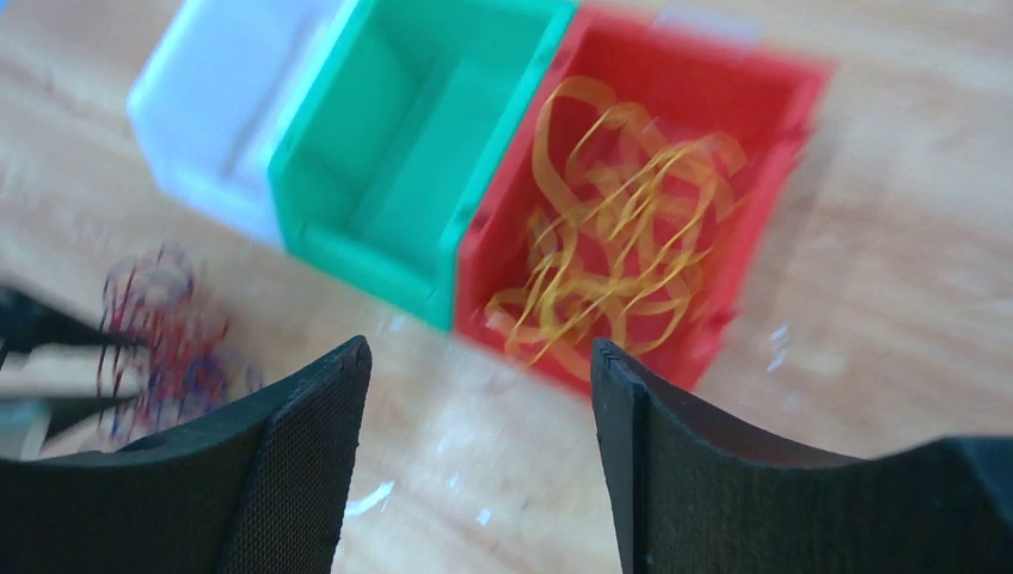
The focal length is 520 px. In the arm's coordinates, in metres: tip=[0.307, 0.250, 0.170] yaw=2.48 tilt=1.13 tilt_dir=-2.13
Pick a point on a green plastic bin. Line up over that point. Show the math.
Green plastic bin: pixel (410, 114)
Going straight down, the gripper lands at: (545, 381)
Error right in the picture: about -0.092 m
Error up in the picture: about 0.183 m
Picture right, in the arm's axes = (cos(yaw), sin(yaw)) = (cos(2.48), sin(2.48)) = (-0.789, 0.614)
Picture up, in the arm's axes = (-sin(yaw), cos(yaw)) = (-0.614, -0.789)
Move = error right * picture right + error up * picture up = -0.092 * (-0.789, 0.614) + 0.183 * (-0.614, -0.789) = (-0.040, -0.201) m
Goal = tip + move = (0.307, 0.250) + (-0.040, -0.201) = (0.267, 0.049) m
Distance to move = sqrt((-0.040)^2 + (-0.201)^2) = 0.205 m
Lined up to begin with (within 0.02 m)? 0.205 >= 0.02, so no
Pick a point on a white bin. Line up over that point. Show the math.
White bin: pixel (240, 53)
Going straight down, the gripper lands at: (545, 381)
Error right in the picture: about -0.204 m
Error up in the picture: about 0.225 m
Picture right, in the arm's axes = (cos(yaw), sin(yaw)) = (cos(2.48), sin(2.48)) = (-0.789, 0.614)
Picture up, in the arm's axes = (-sin(yaw), cos(yaw)) = (-0.614, -0.789)
Move = error right * picture right + error up * picture up = -0.204 * (-0.789, 0.614) + 0.225 * (-0.614, -0.789) = (0.023, -0.303) m
Goal = tip + move = (0.307, 0.250) + (0.023, -0.303) = (0.330, -0.053) m
Distance to move = sqrt(0.023^2 + (-0.303)^2) = 0.304 m
Lined up to begin with (within 0.02 m)? 0.304 >= 0.02, so no
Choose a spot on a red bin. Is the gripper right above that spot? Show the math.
Red bin: pixel (712, 84)
Going straight down, the gripper lands at: (545, 381)
Error right in the picture: about 0.092 m
Error up in the picture: about 0.142 m
Picture right, in the arm's axes = (cos(yaw), sin(yaw)) = (cos(2.48), sin(2.48)) = (-0.789, 0.614)
Picture up, in the arm's axes = (-sin(yaw), cos(yaw)) = (-0.614, -0.789)
Move = error right * picture right + error up * picture up = 0.092 * (-0.789, 0.614) + 0.142 * (-0.614, -0.789) = (-0.160, -0.056) m
Goal = tip + move = (0.307, 0.250) + (-0.160, -0.056) = (0.147, 0.194) m
Distance to move = sqrt((-0.160)^2 + (-0.056)^2) = 0.170 m
Lined up (within 0.02 m)? 0.170 >= 0.02, so no
